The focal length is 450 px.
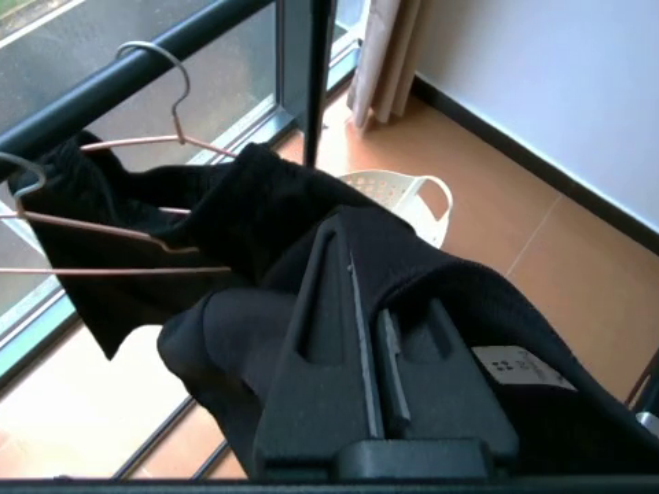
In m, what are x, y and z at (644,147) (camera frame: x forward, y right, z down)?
(1.339, 0.951, -0.301)

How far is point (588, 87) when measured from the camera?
1348mm

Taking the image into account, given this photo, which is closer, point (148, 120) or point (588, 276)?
point (148, 120)

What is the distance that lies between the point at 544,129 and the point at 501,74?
24.2 cm

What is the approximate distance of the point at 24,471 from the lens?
1188 mm

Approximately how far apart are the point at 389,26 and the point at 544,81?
0.55 meters

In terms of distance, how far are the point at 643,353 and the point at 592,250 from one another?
37.1cm

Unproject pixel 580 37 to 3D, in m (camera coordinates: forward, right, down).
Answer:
(1.274, 0.720, -0.603)

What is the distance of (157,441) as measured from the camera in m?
1.25

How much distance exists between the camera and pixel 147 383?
131.9cm

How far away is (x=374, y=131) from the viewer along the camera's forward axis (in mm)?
1778

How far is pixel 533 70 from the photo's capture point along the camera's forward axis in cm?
143.9

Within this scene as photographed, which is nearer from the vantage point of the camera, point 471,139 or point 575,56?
point 575,56

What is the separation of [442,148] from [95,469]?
158.2 centimetres

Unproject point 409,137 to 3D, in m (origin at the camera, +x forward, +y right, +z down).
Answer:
(1.779, 0.318, -0.438)

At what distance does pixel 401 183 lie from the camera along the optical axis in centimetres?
140.7

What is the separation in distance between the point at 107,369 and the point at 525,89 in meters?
1.62

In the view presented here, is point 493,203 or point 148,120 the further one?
point 493,203

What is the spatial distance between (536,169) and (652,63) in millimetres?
541

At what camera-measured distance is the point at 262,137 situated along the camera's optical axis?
155.8 centimetres

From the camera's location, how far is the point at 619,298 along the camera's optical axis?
149.8 cm
